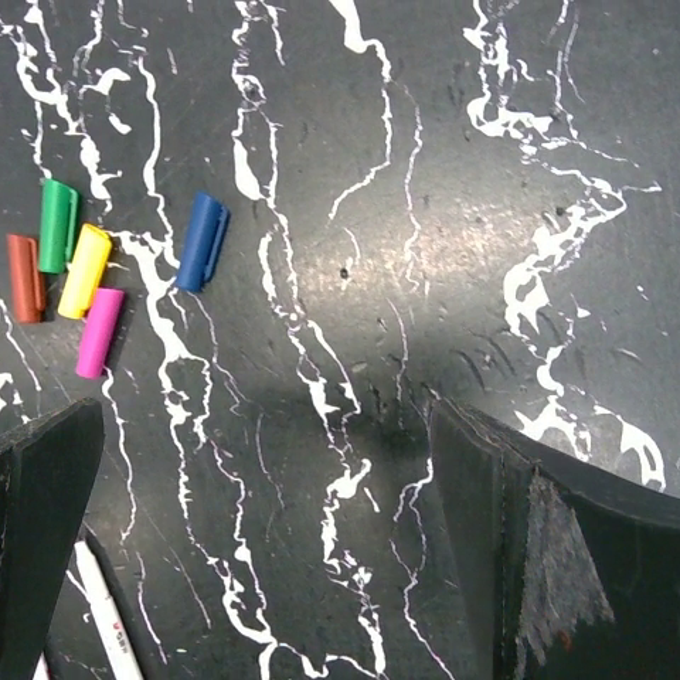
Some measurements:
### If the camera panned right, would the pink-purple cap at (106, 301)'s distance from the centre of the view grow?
yes

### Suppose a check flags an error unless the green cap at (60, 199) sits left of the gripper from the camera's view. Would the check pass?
yes

